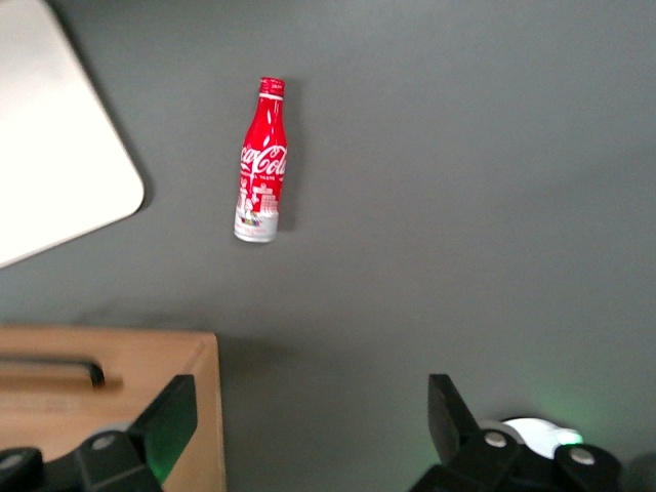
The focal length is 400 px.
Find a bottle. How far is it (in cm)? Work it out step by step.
Position in the image: (262, 164)
Edges: (255, 242), (271, 76)
Span in the image = √((271 − 255)² + (242 − 76)²) = 167 px
True span ≈ 18.6 cm
Distance = focal length × true span ÷ span in the image = 400 × 18.6 ÷ 167 = 44.6 cm
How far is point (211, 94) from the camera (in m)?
0.461
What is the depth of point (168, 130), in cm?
47.2
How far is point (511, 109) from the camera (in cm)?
46.9
